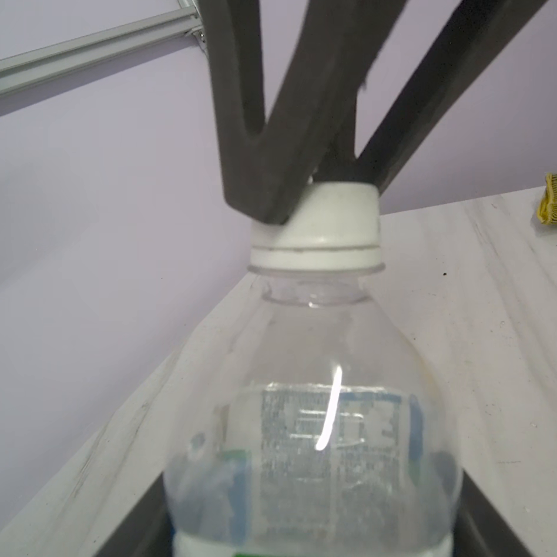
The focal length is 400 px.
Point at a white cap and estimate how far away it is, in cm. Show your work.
Location: (318, 234)
Endpoints: (252, 231), (379, 225)
Size in the image = √((379 - 252)² + (231 - 225)²) = 127 px
Physical size ≈ 2.6 cm
Distance = focal length × physical size / size in the image = 400 × 2.6 / 127 = 8.2 cm
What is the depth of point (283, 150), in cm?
7.1
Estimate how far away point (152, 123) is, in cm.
62.0
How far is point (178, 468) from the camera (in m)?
0.074
